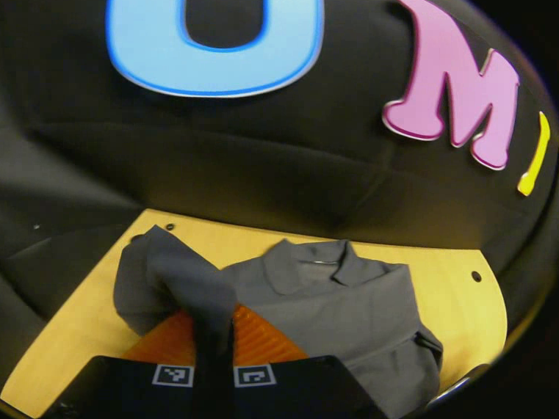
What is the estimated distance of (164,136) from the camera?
0.329m

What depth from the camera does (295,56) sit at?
24.0 centimetres

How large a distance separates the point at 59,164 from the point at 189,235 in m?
0.370

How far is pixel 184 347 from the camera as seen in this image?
0.271 ft

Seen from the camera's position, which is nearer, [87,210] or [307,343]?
[307,343]

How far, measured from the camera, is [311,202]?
44.9 cm

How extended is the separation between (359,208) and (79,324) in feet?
1.834

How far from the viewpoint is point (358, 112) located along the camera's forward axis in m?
0.299

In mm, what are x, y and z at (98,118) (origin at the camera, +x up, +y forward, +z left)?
(182, 285, 300)

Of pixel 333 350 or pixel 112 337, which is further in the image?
pixel 333 350

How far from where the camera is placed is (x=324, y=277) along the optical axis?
0.464 metres

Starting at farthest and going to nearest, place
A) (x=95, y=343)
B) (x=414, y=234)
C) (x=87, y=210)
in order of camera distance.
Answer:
(x=414, y=234) > (x=87, y=210) > (x=95, y=343)

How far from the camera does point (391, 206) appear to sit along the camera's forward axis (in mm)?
445

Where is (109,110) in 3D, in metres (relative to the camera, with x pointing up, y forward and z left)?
(0.189, 0.277, 0.266)

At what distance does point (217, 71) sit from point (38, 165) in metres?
0.468

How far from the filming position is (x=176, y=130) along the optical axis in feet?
1.051

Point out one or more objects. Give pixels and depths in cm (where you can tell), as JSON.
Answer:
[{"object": "grey shirt", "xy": [333, 304], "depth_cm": 40.5}, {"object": "yellow wooden table", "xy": [458, 297]}]

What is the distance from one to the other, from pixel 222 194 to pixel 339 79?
317 millimetres
